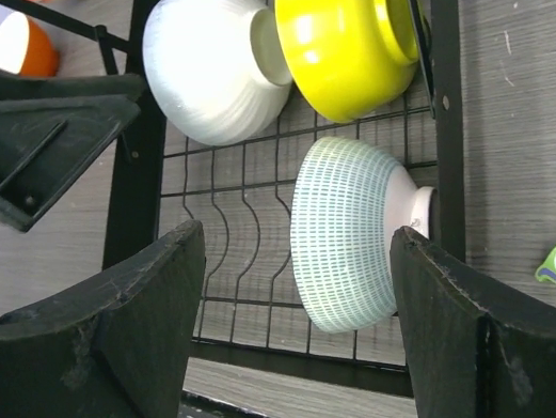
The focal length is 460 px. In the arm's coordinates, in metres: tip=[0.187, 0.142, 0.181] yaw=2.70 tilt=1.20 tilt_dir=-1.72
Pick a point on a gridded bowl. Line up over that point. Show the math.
Gridded bowl: at (350, 233)
Where the gripper would land: (464, 260)
Error right in the picture ~ -0.024 m
Error up in the picture ~ 0.009 m
Picture right, in the arm's axes = (cos(yaw), sin(yaw)) = (cos(2.70), sin(2.70)) = (-0.904, 0.427)
Picture up, in the arm's axes = (-sin(yaw), cos(yaw)) = (-0.427, -0.904)
Move = error right * picture right + error up * picture up = -0.024 * (-0.904, 0.427) + 0.009 * (-0.427, -0.904) = (0.018, -0.018) m
Goal = tip + move = (0.187, 0.142) + (0.018, -0.018) = (0.205, 0.124) m
Distance to move = sqrt(0.018**2 + (-0.018)**2) = 0.025 m
Lined up to begin with (within 0.02 m)? 0.025 >= 0.02, so no
